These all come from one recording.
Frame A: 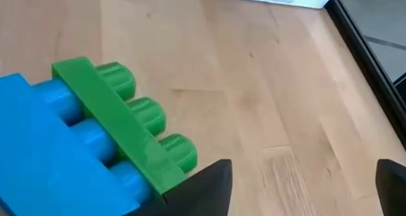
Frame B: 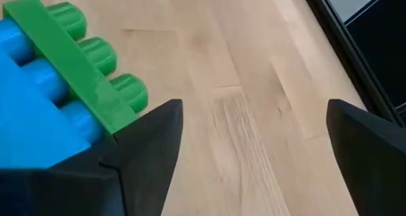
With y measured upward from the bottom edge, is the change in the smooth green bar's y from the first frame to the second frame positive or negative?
Positive.

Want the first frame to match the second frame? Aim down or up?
Down.

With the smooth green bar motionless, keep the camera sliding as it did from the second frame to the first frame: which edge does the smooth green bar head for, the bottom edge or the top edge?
The bottom edge.

